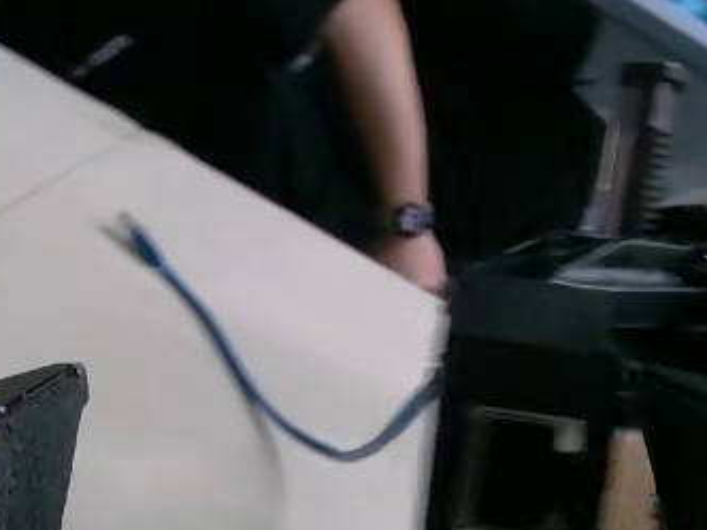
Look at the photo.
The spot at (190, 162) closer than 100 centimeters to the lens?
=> Yes
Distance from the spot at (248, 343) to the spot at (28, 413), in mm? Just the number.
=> 385
